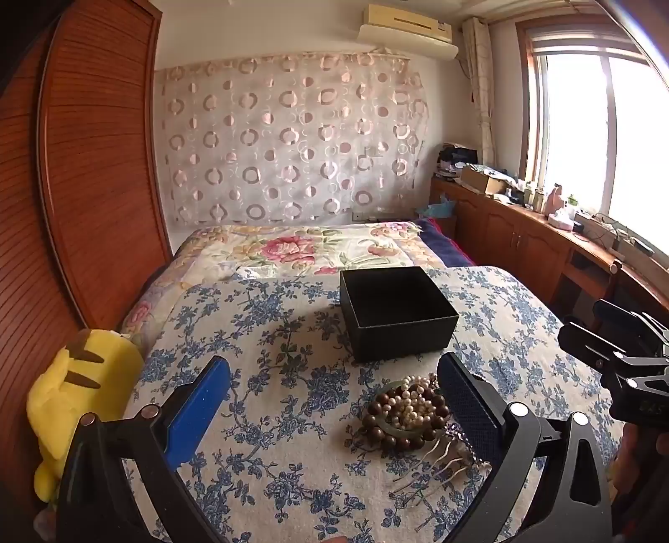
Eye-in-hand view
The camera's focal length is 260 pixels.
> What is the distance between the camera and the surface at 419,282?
About 387 mm.
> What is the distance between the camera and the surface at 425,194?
About 2209 mm.
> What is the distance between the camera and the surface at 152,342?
About 587 mm.
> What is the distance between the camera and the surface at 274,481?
About 173 mm.
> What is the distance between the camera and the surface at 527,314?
About 367 mm.
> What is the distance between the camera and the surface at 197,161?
About 1745 mm.
